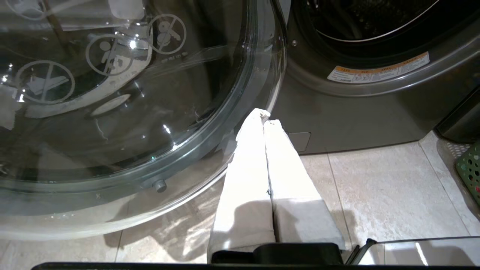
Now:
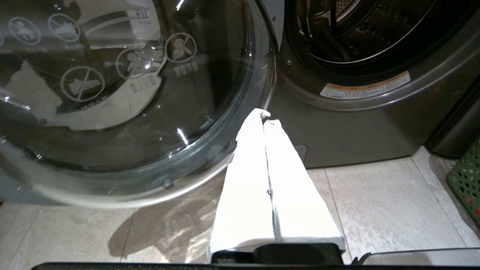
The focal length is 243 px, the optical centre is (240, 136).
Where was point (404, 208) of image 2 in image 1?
[408, 196]
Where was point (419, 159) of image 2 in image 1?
[427, 144]
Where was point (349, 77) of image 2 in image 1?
[361, 58]
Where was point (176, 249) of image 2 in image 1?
[174, 240]
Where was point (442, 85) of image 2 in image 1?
[465, 67]
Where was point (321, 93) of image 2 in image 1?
[329, 77]
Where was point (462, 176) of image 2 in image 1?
[473, 164]
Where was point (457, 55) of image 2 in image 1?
out of view
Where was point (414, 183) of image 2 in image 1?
[420, 170]
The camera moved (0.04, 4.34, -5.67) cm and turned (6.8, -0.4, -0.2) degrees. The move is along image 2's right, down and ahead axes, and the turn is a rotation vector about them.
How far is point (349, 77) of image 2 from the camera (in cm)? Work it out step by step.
Match in image 1: (361, 58)
Lens distortion: small
Without the rotation = (361, 58) rotated by (-6.8, 0.4, 0.2) degrees = (360, 89)
Parallax in y = 89 - 77 = 12 px
Pixels from centre = 89 - 136 = -47 px
Depth = (focal length * move down - pixels from centre * move ahead) / parallax = (243 * 4.34 - (-47) * (-5.67)) / 12 = (1054.62 - 266.49) / 12 = 788.13 / 12 = 65.7 cm
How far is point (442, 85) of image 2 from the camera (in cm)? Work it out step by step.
Match in image 1: (465, 67)
Lens distortion: small
Without the rotation = (465, 67) rotated by (-6.8, 0.4, 0.2) degrees = (462, 98)
Parallax in x = 462 - 442 = 20 px
Pixels from centre = 462 - 240 = 222 px
Depth = (focal length * move right - pixels from centre * move ahead) / parallax = (243 * 0.04 - 222 * (-5.67)) / 20 = (9.72 - (-1258.74)) / 20 = 1268.46 / 20 = 63.4 cm
